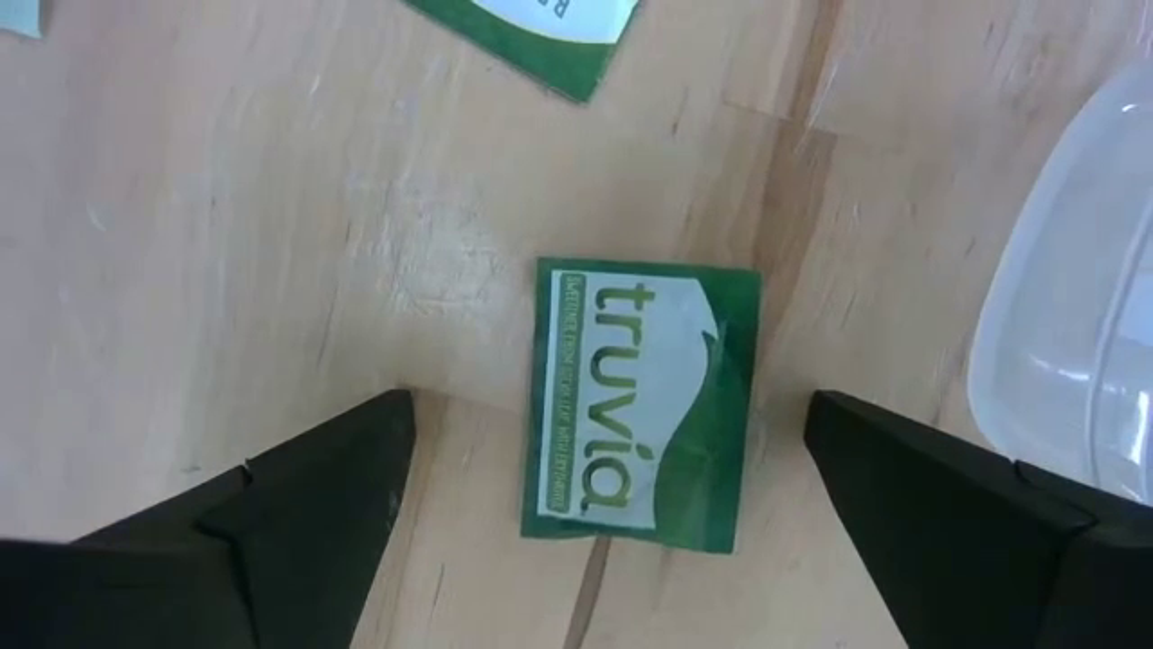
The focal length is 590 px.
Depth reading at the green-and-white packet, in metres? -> 0.107
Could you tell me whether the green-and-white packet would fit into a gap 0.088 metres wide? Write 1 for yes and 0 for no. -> 1
